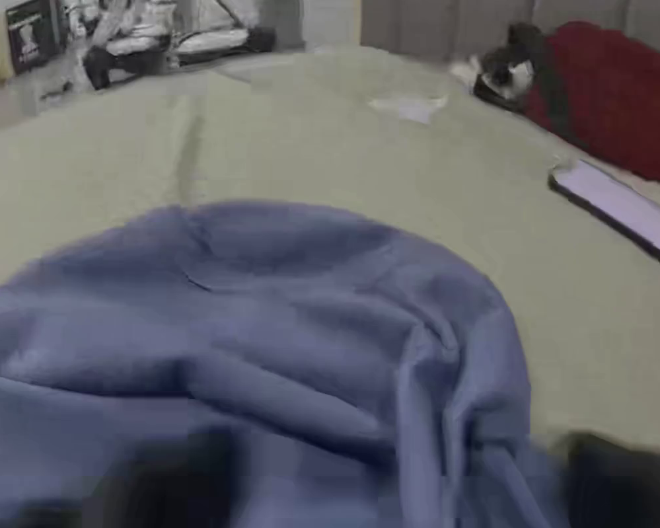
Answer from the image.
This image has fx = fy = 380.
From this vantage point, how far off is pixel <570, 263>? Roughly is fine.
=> 23 cm.
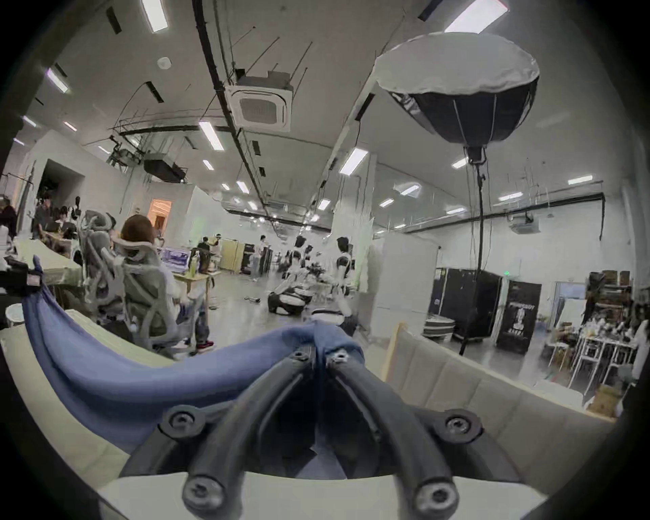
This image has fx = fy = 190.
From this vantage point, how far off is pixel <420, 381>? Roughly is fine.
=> 59 cm.
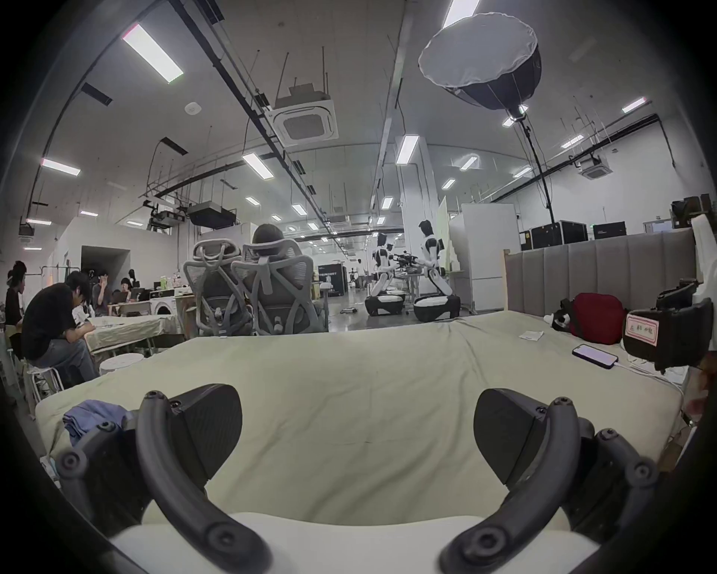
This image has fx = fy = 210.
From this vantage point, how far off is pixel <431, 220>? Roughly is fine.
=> 578 cm.
